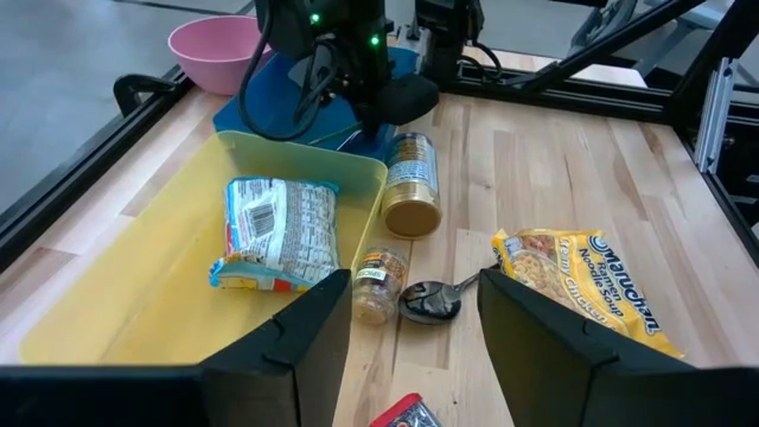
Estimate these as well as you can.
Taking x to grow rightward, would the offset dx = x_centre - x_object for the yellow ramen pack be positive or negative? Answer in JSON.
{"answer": "negative"}

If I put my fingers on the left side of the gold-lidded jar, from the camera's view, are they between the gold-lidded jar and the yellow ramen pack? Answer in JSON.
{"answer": "no"}

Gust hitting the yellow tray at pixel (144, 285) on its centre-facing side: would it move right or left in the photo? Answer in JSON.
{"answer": "left"}

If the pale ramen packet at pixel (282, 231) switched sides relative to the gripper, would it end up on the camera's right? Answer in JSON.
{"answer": "yes"}

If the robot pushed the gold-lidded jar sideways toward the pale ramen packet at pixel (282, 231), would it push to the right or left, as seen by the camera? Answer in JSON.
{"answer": "left"}

